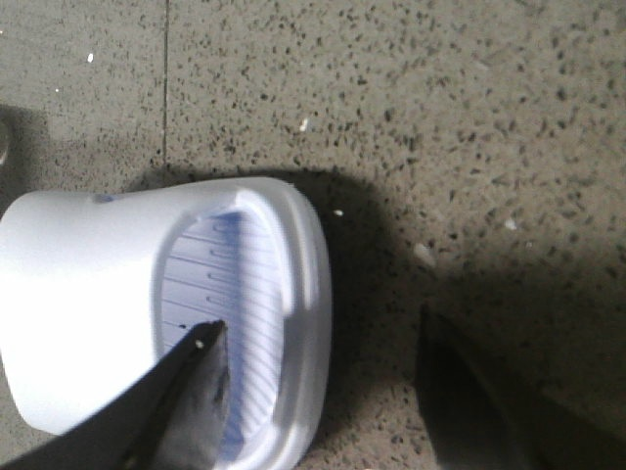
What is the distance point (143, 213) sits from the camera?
0.479ft

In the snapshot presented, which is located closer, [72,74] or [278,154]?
[278,154]

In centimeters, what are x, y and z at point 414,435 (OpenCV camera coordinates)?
(2.9, 5.8, 13.3)

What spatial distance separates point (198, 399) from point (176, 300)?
0.244 ft

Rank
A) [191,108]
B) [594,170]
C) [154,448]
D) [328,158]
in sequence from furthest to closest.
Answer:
[191,108]
[328,158]
[594,170]
[154,448]

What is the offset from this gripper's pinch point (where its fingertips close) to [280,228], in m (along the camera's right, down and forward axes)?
(-0.011, -0.031, 0.009)

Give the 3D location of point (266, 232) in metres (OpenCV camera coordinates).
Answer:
(-0.012, 0.002, 0.129)

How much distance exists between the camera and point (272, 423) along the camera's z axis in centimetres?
12.7

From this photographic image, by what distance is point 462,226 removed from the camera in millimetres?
124

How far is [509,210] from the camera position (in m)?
0.117

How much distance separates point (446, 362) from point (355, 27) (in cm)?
10.1

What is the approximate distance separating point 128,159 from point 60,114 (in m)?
0.080

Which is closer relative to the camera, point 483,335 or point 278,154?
point 483,335

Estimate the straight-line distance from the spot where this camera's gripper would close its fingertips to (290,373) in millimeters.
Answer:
10

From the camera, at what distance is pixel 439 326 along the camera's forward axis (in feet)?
0.344

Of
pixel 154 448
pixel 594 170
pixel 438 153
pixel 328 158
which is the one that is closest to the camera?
pixel 154 448

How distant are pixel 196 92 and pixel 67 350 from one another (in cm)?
10.6

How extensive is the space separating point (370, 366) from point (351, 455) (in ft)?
0.095

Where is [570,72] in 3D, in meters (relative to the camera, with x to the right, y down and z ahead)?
(0.058, -0.033, 0.108)

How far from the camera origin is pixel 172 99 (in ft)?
0.676

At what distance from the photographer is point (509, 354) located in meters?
0.117

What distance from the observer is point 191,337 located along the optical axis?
0.103 m

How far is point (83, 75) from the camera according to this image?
10.12 inches

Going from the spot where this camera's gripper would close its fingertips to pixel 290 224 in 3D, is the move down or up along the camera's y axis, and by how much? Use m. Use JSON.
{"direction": "up", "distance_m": 0.032}

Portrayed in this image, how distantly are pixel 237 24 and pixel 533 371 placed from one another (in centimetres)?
14.9

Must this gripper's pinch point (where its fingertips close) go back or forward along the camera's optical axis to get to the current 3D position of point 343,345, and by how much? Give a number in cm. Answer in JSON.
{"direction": "forward", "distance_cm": 3.2}

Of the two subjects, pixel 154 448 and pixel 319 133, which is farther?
pixel 319 133
